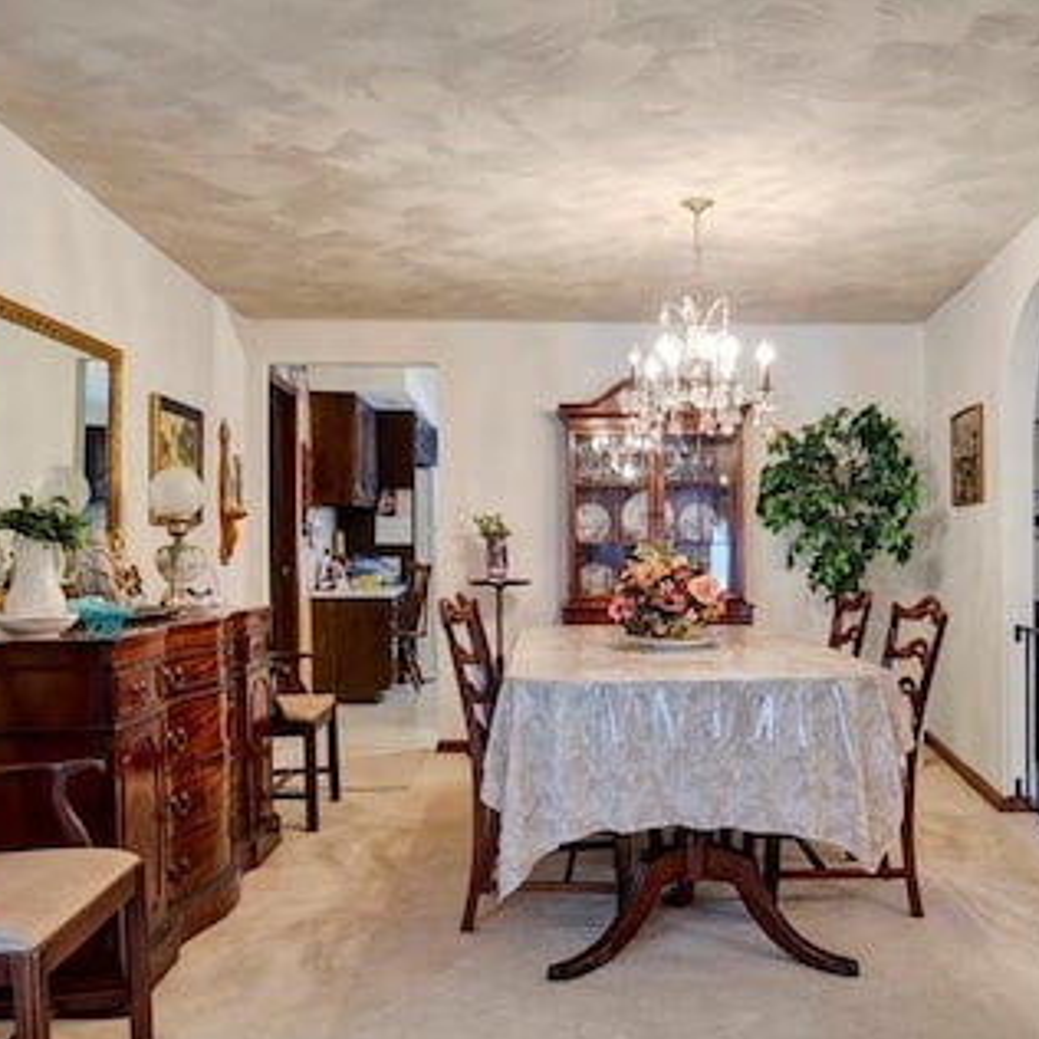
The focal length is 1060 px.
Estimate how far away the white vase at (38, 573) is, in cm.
276.4
